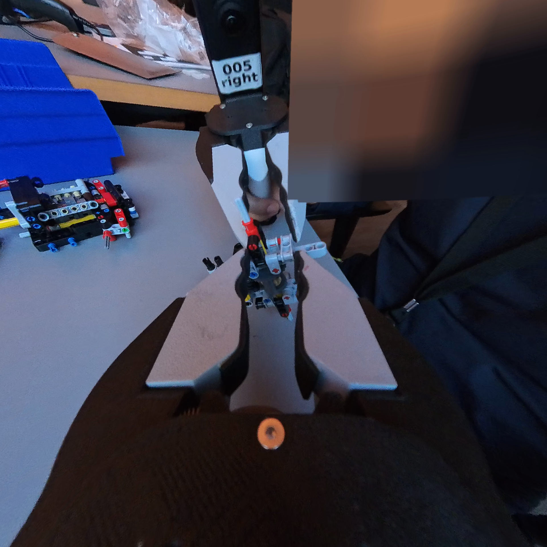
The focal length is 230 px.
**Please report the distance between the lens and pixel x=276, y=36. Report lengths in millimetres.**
Approximately 845 millimetres

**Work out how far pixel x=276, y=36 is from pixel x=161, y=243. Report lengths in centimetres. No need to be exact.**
Approximately 103 centimetres

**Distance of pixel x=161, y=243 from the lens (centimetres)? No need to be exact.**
Approximately 26 centimetres

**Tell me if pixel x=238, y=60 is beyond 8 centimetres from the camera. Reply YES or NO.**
YES

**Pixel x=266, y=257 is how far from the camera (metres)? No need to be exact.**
Approximately 0.15 metres

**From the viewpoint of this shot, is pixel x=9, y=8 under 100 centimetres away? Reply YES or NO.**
YES

